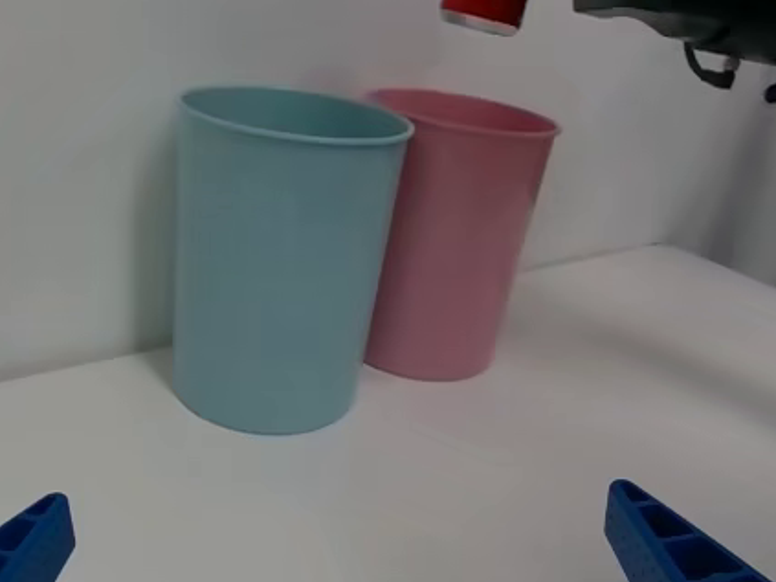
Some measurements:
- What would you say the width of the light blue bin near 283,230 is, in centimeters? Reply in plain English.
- Approximately 13.3 cm.
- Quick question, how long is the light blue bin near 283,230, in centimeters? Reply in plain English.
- It's about 26.6 cm long.
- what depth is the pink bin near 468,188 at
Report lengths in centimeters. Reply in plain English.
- Maybe 52.6 cm.
